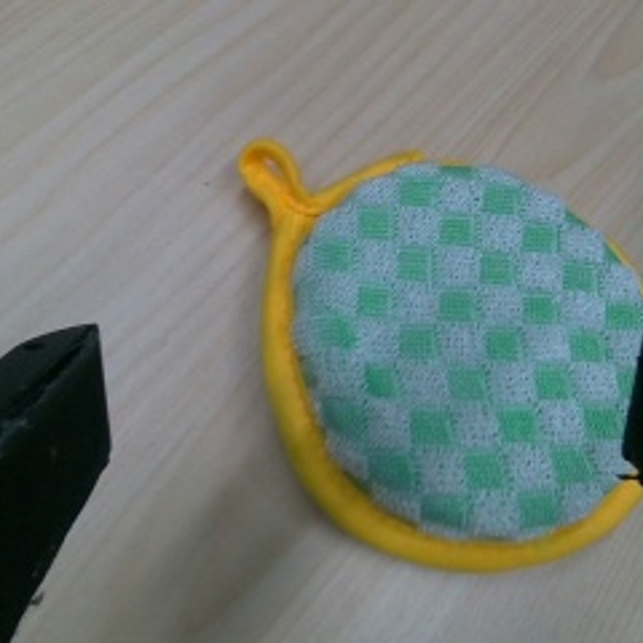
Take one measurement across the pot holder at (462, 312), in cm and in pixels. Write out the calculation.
Physical size ≈ 11.0 cm
Edges: (421, 560), (456, 168)
Apparent size = √((456 - 421)² + (560 - 168)²) = 394 px
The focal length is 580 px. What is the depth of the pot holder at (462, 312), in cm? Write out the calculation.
Distance = focal length · physical size / apparent size = 580 · 11.0 / 394 = 16.2 cm
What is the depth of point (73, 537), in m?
0.15
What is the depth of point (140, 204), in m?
0.18
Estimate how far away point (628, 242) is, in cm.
20.9
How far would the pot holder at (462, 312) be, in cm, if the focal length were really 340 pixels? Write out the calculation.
Distance = focal length · physical size / apparent size = 340 · 11.0 / 394 = 9.5 cm
